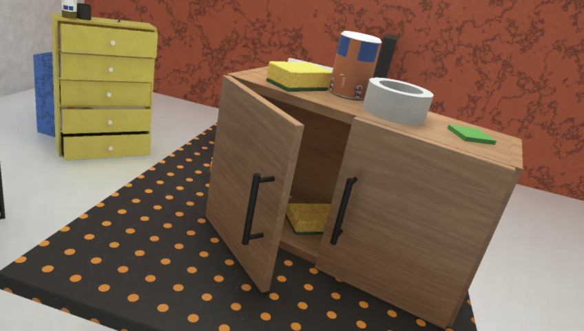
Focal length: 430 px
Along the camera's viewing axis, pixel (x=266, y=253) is 68.3cm out.
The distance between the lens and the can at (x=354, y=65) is 74.9cm.
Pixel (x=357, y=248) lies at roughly 74.1cm from the camera.
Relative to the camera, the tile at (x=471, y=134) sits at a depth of 68.9cm.
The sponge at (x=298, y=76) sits 74.3cm from the camera.
